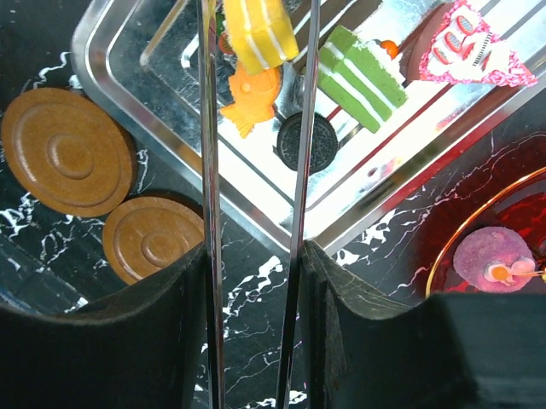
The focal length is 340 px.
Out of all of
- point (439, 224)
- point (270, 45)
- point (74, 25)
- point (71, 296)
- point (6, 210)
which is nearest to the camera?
point (270, 45)

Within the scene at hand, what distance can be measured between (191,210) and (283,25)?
16.4cm

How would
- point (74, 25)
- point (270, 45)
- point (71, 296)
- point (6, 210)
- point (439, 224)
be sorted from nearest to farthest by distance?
point (270, 45) → point (74, 25) → point (439, 224) → point (6, 210) → point (71, 296)

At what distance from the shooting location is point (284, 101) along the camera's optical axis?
0.812 feet

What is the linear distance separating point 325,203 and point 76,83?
21.9 centimetres

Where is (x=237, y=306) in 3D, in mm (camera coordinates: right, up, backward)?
(-36, -99, -338)

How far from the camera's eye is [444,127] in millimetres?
247

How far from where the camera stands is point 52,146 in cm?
27.3

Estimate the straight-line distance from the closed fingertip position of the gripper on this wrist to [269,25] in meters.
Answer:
0.115

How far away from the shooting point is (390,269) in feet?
0.999

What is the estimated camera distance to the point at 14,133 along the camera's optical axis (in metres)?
0.267

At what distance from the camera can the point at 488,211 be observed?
270 millimetres

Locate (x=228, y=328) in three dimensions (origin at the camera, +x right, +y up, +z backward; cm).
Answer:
(-4.8, -12.7, -35.1)

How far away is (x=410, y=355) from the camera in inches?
1.69

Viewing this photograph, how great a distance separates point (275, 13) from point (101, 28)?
137mm

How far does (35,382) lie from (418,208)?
281 millimetres

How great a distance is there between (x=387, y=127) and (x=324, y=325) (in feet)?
0.667

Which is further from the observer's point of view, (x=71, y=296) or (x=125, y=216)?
(x=71, y=296)

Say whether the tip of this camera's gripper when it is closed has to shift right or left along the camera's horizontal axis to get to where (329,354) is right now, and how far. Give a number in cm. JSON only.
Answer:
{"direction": "right", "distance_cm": 2.1}

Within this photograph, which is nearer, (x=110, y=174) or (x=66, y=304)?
(x=110, y=174)

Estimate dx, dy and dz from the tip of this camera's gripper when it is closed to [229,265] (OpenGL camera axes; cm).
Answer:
(-3.3, -3.8, -16.8)

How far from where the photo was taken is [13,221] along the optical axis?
319 mm

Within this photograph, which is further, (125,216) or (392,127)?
(125,216)

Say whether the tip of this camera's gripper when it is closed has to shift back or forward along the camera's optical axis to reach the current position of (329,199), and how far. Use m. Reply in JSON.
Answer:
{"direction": "forward", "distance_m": 0.131}

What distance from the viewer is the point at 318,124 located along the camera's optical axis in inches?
9.46

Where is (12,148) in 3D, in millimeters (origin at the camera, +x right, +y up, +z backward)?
(-215, 49, -273)

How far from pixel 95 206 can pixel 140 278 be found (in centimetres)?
8.0
